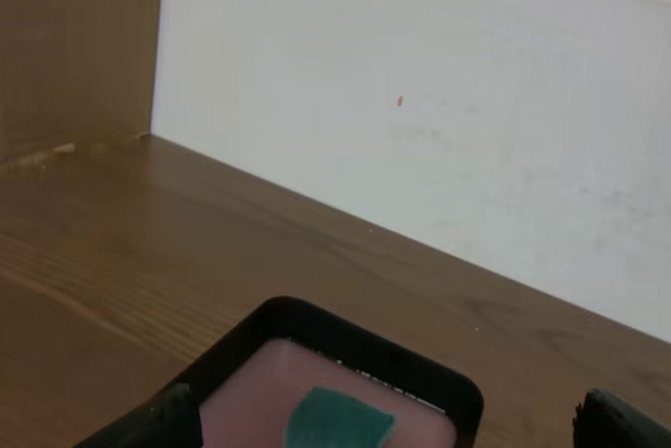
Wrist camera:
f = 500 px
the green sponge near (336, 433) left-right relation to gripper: left
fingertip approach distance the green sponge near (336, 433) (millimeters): 160
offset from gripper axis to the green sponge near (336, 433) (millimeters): left by 34, down by 180
